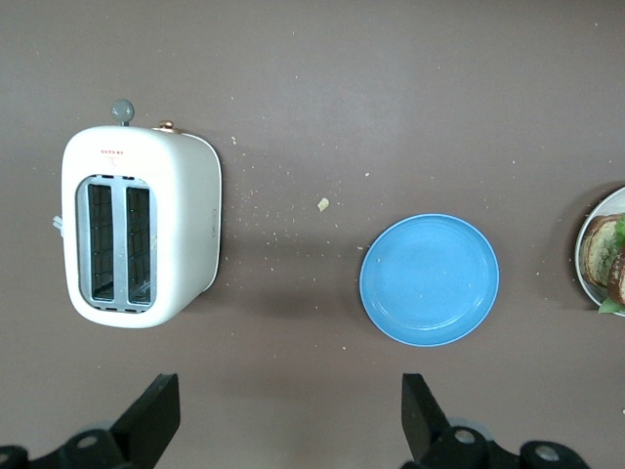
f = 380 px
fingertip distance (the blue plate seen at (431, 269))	42.9 centimeters
